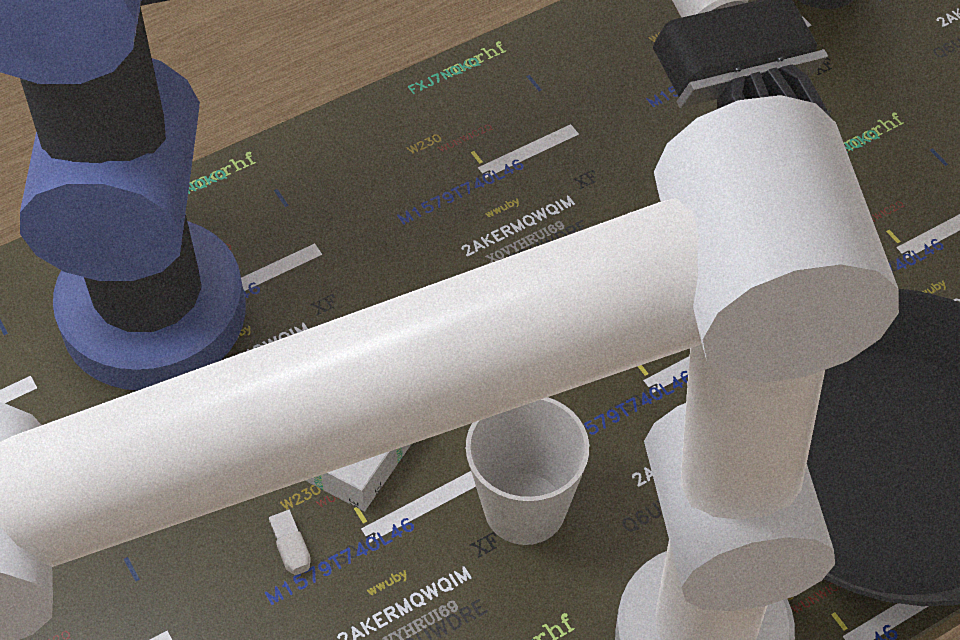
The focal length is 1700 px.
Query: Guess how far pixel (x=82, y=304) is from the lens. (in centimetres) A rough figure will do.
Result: Roughly 118 cm from the viewpoint.
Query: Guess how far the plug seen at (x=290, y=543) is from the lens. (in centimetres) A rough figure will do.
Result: Roughly 110 cm from the viewpoint.
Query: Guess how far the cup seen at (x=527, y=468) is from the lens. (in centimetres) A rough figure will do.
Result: Roughly 113 cm from the viewpoint.
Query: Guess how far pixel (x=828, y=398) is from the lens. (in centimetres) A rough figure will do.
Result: Roughly 117 cm from the viewpoint.
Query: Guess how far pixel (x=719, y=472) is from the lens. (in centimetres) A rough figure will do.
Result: Roughly 84 cm from the viewpoint.
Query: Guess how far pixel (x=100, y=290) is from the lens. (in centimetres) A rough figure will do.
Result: Roughly 114 cm from the viewpoint.
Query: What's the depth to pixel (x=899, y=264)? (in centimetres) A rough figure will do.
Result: Depth: 124 cm.
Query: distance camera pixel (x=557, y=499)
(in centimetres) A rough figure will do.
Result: It's roughly 105 cm from the lens.
